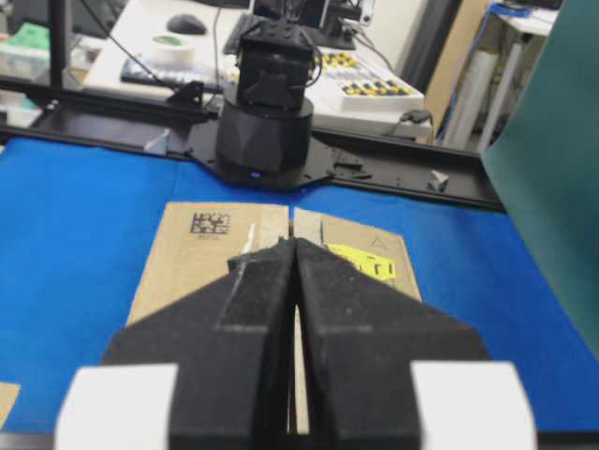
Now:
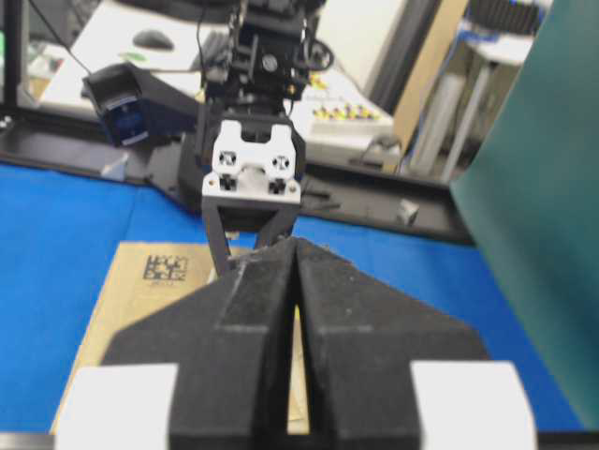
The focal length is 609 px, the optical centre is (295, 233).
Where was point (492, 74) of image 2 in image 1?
[525, 48]
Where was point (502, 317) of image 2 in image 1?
[531, 278]
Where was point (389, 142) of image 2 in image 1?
[420, 117]
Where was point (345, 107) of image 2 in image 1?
[376, 83]
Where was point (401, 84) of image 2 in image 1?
[432, 62]
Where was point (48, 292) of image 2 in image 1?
[101, 255]
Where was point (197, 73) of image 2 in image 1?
[231, 56]
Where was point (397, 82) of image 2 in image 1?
[428, 61]
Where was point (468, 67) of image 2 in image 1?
[501, 42]
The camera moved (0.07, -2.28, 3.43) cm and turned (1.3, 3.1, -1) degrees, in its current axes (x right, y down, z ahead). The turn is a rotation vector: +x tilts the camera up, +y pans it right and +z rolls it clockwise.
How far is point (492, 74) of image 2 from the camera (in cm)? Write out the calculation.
In image 1: (525, 48)
Lens distortion: small
Corrected for the turn = (525, 48) rotated by (-1.3, -3.1, 1) degrees = (490, 70)
Parallax in y = 70 - 74 = -4 px, too small to triangulate
Depth ≈ 248.8 cm
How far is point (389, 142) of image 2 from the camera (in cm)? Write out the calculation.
In image 1: (420, 117)
Lens distortion: small
Corrected for the turn = (420, 117) rotated by (-1.3, -3.1, 1) degrees = (387, 134)
Parallax in y = 134 - 142 = -8 px, too small to triangulate
Depth ≈ 119.9 cm
